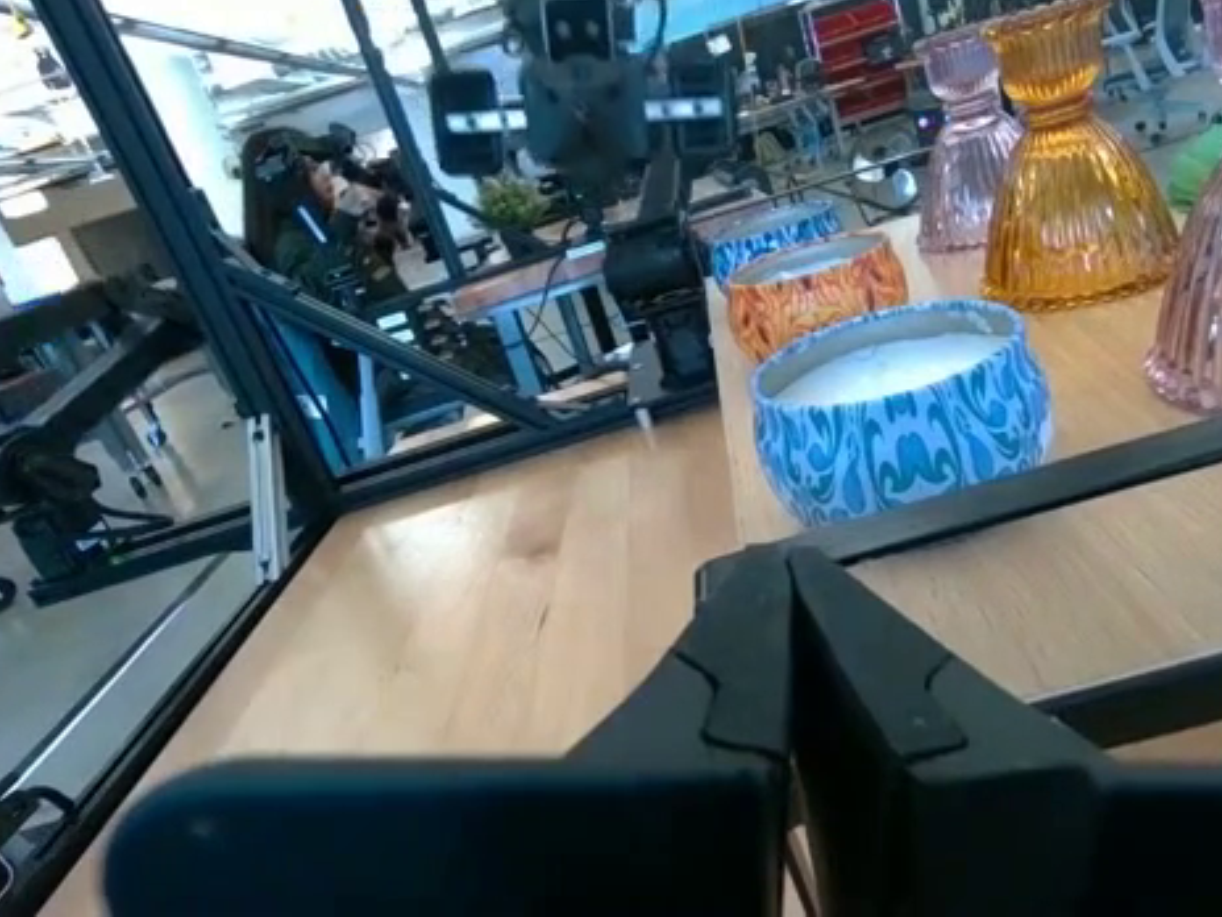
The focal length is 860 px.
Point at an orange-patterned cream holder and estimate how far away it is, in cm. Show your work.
Location: (833, 280)
Endpoints: (730, 321), (894, 255)
Size in pixels = sqrt((894 - 730)^2 + (321 - 255)^2) = 177 px
Physical size ≈ 5.8 cm
Depth = focal length * physical size / size in pixels = 860 * 5.8 / 177 = 28.2 cm
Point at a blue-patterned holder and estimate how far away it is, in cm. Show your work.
Location: (875, 454)
Endpoints: (757, 446), (1038, 365)
Size in pixels = sqrt((1038 - 757)^2 + (446 - 365)^2) = 292 px
Physical size ≈ 5.6 cm
Depth = focal length * physical size / size in pixels = 860 * 5.6 / 292 = 16.5 cm
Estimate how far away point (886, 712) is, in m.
0.067
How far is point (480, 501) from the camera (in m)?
0.700
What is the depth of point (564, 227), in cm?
213.8
